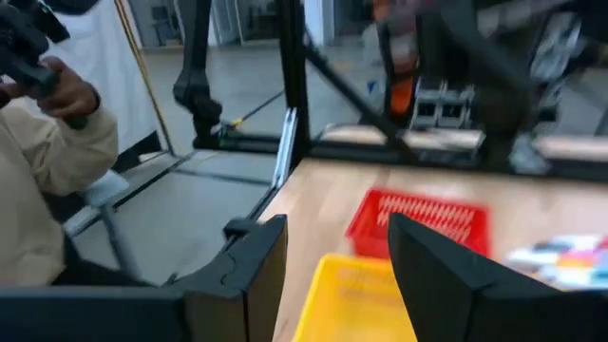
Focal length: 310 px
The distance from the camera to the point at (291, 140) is 59.2 cm.
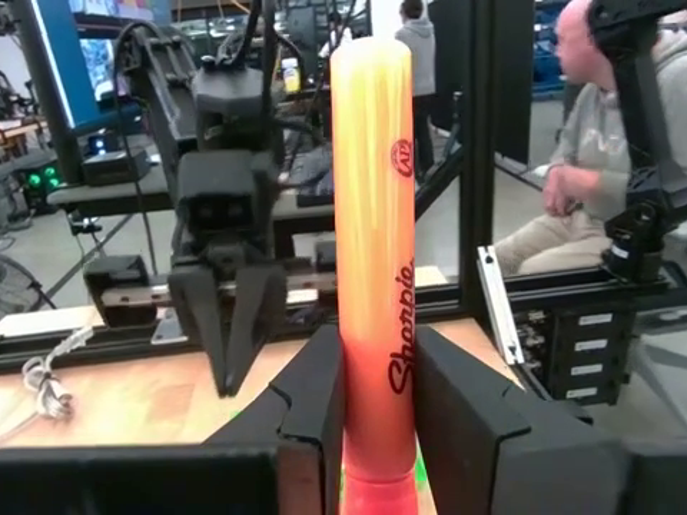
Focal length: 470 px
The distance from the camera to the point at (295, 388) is 7.4 cm.
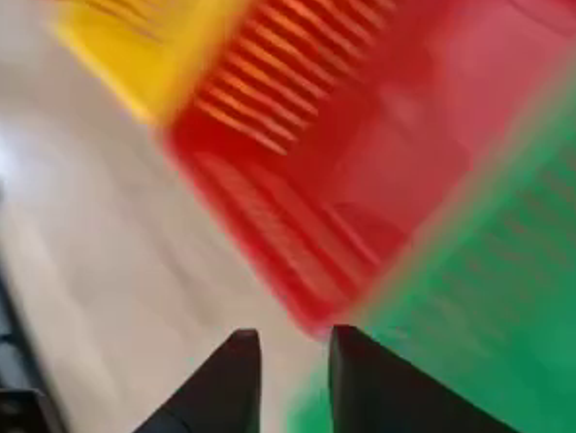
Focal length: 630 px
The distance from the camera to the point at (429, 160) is 22.6 cm.
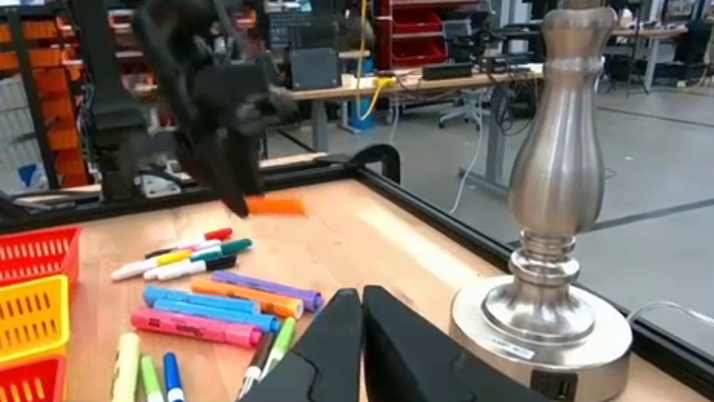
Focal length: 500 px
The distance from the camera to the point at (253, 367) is 36.6 cm.
